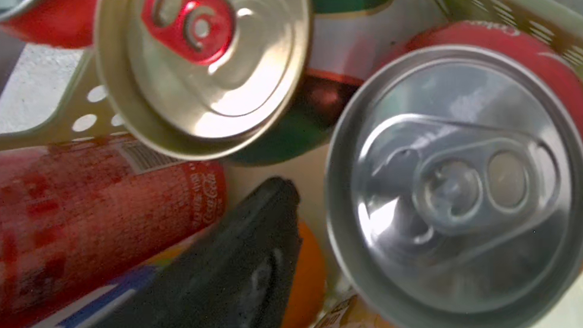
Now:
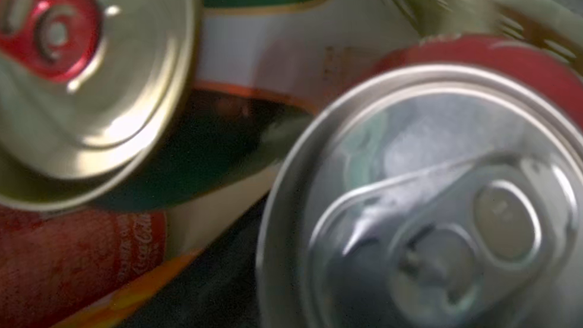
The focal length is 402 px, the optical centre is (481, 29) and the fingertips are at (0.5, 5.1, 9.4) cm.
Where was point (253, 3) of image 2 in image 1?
[344, 8]
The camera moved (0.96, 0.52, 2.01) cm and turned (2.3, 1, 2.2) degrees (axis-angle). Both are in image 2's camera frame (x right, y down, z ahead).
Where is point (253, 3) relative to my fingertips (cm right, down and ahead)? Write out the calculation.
In image 1: (344, 8)
Lens distortion: small
Corrected for the turn = (344, 8) rotated by (-2.3, -1, -2.2) degrees = (336, 30)
Disparity in x = 336 - 253 = 83 px
Pixels from centre = 336 - 481 = -145 px
Depth = (focal length * move right - pixels from centre * move ahead) / disparity = (402 * 0.96 - (-145) * 2.01) / 83 = (385.92 - (-291.45)) / 83 = 677.37 / 83 = 8.2 cm
Right of the camera = (x - centre x) * depth / focal length = (253 - 481) * 8.2 / 402 = -4.7 cm
Down from the camera = (y - centre y) * depth / focal length = (3 - 29) * 8.2 / 402 = -0.5 cm
From the fingertips = (right, down, depth) - fingertips = (-4.7, -0.5, 8.2) - (0.5, 5.1, 9.4) = (-5.2, -5.6, -1.2) cm
Between the fingers? no
